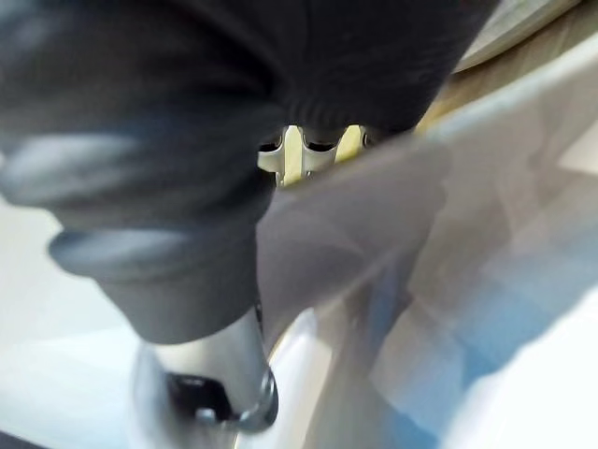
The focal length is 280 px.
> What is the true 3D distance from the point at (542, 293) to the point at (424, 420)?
3.2 in
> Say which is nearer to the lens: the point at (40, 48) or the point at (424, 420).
The point at (40, 48)
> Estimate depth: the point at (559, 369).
4.5 in
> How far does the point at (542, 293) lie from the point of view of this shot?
5.1 in
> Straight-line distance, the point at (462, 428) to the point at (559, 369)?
1.8 in
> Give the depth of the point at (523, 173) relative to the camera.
5.3 in
